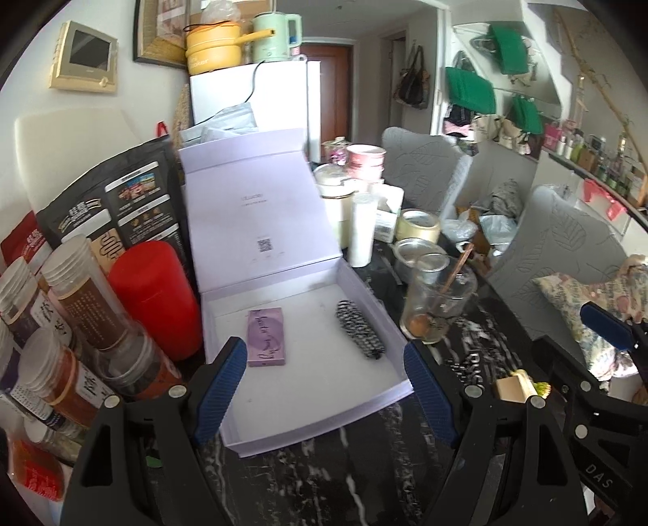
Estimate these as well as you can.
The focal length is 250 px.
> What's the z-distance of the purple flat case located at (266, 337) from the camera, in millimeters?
322 mm
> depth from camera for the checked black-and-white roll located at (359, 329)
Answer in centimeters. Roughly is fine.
33 cm
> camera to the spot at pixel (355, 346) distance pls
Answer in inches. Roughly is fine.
13 in
